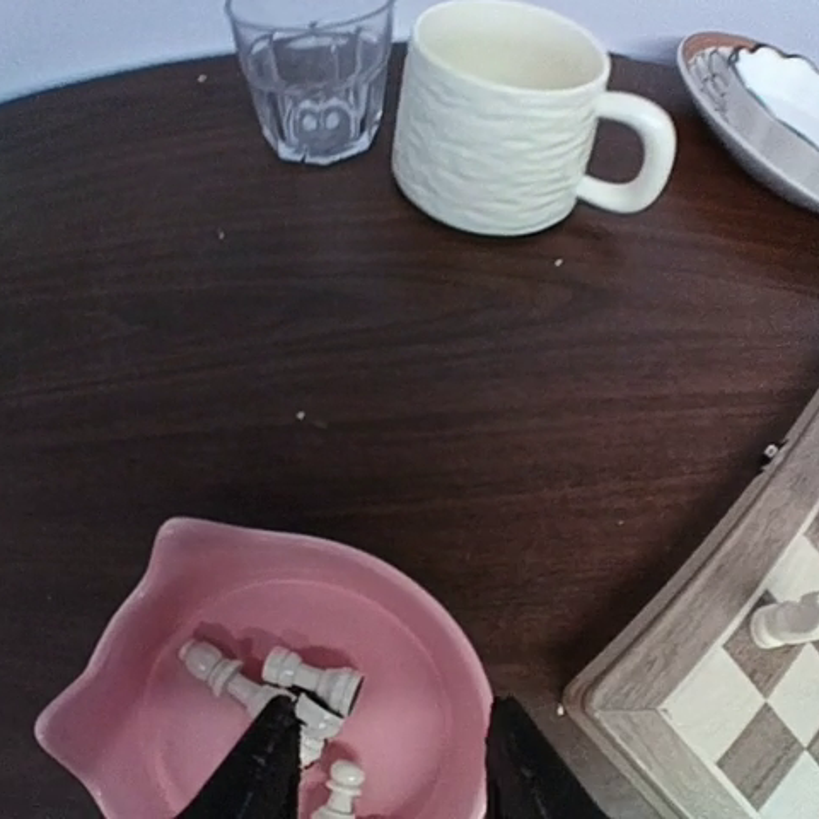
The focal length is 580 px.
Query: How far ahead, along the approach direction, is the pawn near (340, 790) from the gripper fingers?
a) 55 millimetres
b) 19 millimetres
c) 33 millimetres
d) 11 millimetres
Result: c)
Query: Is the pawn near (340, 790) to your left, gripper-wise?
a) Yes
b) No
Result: a)
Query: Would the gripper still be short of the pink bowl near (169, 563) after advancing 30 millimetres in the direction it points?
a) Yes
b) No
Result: a)
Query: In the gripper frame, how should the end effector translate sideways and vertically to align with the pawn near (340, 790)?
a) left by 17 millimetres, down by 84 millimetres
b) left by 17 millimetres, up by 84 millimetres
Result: a)
